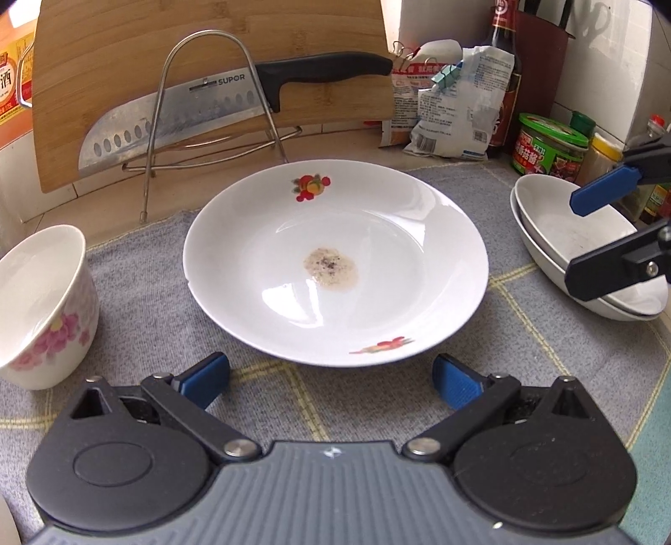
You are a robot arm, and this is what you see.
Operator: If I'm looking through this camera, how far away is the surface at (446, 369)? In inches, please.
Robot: 4.9 inches.
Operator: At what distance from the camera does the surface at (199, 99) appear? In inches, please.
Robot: 8.4 inches.
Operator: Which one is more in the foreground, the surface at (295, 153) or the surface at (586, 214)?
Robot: The surface at (586, 214).
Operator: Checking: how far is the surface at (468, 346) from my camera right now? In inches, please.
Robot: 6.4 inches.
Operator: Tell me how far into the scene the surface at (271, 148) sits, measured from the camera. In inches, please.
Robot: 13.2 inches.
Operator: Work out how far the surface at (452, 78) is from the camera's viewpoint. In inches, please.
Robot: 11.1 inches.
